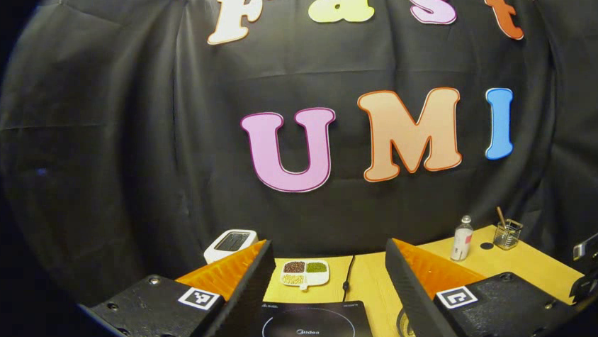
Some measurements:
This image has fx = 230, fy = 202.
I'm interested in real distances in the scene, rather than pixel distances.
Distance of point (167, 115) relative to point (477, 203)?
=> 120.1 centimeters.
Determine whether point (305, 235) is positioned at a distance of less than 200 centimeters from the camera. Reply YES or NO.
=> YES.
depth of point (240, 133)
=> 70.6 centimeters.
